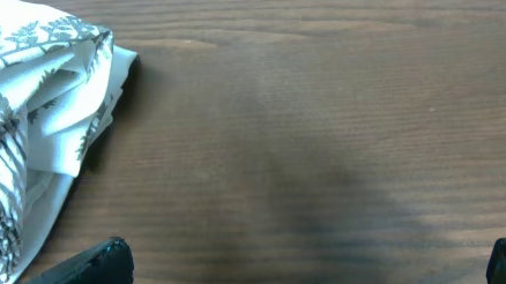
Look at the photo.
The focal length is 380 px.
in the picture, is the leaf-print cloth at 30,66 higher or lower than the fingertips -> Higher
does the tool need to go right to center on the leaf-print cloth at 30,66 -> No
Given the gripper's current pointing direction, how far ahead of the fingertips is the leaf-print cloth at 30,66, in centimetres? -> Approx. 8 cm
